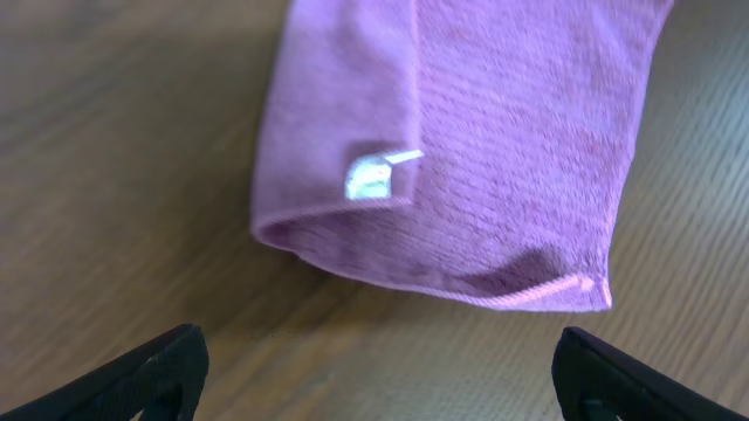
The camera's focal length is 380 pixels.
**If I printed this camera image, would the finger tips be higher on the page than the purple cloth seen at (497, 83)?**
No.

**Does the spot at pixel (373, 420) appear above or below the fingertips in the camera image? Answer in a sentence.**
In the camera image, the spot at pixel (373, 420) is below the fingertips.

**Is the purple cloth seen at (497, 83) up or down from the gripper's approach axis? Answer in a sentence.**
To aim directly at the purple cloth seen at (497, 83), the end effector must shift, in its own frame, up.

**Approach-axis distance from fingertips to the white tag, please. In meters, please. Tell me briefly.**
Approx. 0.096 m.

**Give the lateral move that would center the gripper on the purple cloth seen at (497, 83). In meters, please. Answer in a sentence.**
It's 0.071 m right.

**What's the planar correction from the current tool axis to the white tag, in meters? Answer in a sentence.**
The move is 0.003 m left and 0.011 m up.

